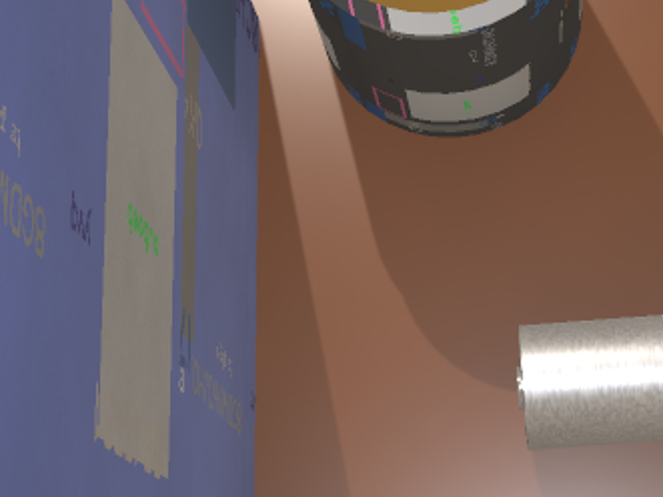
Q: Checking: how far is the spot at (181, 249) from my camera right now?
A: 41.6 cm
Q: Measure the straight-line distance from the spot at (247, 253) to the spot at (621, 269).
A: 10.3 cm
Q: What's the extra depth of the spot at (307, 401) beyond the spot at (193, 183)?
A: 8.3 cm
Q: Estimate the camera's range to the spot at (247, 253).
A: 51.0 cm
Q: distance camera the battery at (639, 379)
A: 47.4 cm
